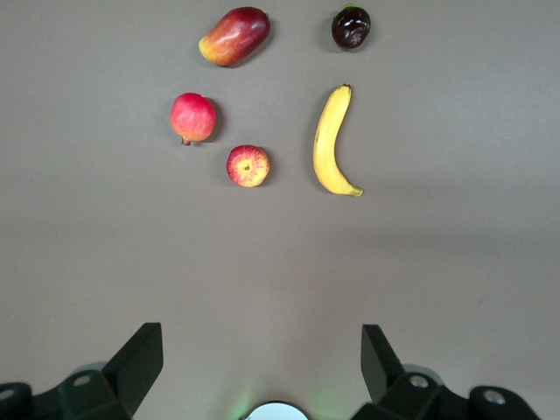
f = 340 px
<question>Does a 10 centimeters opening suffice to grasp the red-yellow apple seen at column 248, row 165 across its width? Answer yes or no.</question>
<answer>yes</answer>
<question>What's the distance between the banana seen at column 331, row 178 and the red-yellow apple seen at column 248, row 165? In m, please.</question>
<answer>Estimated: 0.144 meters.</answer>
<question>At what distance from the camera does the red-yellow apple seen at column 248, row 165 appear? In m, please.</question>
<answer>I'd say 0.566 meters.</answer>
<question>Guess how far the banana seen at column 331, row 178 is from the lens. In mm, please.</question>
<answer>It's 586 millimeters away.</answer>
